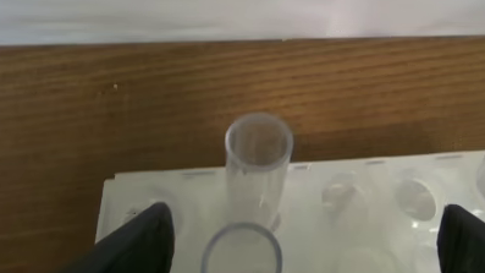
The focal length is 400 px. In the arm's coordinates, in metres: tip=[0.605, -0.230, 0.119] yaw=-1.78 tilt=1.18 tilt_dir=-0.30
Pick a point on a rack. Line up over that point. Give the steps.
Rack: pixel (310, 183)
Spot straight below the gripper: (286, 266)
Gap right in the picture ≈ 0.006 m
Gap up in the picture ≈ 0.027 m
Picture right, in the arm's axes = (cos(yaw), sin(yaw)) = (cos(-1.78), sin(-1.78)) = (-0.208, -0.978)
Picture up, in the arm's axes = (-sin(yaw), cos(yaw)) = (0.978, -0.208)
Move = gap right * picture right + gap up * picture up = 0.006 * (-0.208, -0.978) + 0.027 * (0.978, -0.208) = (0.025, -0.011) m
Goal = tip + move = (0.605, -0.230) + (0.025, -0.011) = (0.630, -0.241) m
Distance to move = sqrt(0.025^2 + (-0.011)^2) = 0.027 m
Lined up already (within 0.02 m)? 0.027 >= 0.02, so no
